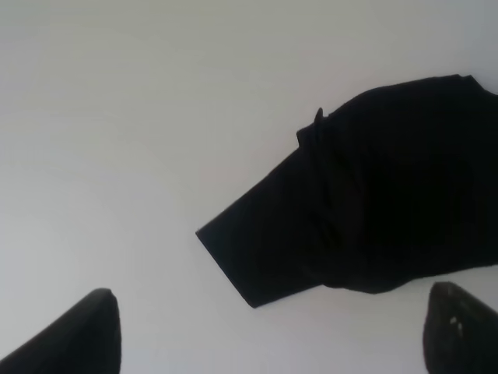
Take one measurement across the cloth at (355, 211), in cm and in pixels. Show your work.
Physical size ≈ 16.4 cm
Endpoints: (336, 111), (371, 292)
Apparent size = √((371 - 336)² + (292 - 111)²) = 184 px
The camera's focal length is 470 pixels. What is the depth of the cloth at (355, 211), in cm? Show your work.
Distance = focal length × physical size / apparent size = 470 × 16.4 / 184 = 41.9 cm
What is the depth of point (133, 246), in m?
0.401
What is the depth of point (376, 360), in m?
0.407
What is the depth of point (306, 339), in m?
0.404
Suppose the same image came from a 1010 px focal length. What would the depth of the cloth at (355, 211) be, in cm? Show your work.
Distance = focal length × physical size / apparent size = 1010 × 16.4 / 184 = 90.0 cm
